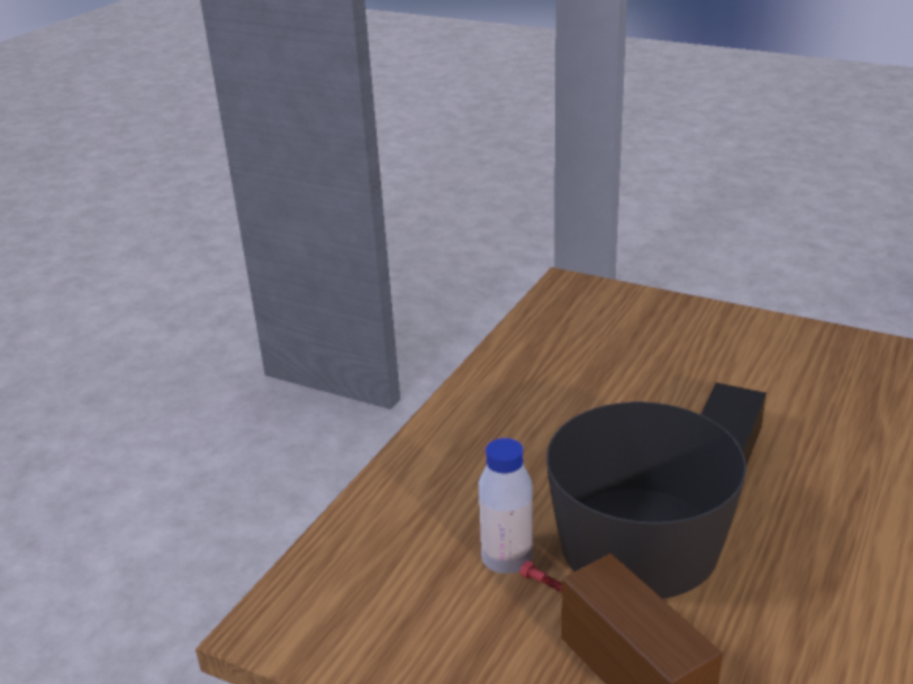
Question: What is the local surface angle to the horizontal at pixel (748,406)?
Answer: Roughly 0 degrees

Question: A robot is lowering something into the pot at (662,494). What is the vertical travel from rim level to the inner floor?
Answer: Roughly 88 mm

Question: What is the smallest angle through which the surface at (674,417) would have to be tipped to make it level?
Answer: Roughly 85 degrees

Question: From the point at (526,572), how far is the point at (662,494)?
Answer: Roughly 162 mm

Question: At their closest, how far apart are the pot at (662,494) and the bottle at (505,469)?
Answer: Roughly 14 mm

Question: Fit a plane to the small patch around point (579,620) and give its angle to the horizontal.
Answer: Roughly 90 degrees

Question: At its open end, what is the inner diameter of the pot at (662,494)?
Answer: Roughly 159 mm

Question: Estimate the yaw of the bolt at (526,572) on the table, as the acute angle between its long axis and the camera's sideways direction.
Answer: Roughly 41 degrees

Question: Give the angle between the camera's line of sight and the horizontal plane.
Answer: Roughly 31 degrees

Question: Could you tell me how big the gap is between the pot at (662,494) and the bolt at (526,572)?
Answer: Roughly 18 mm

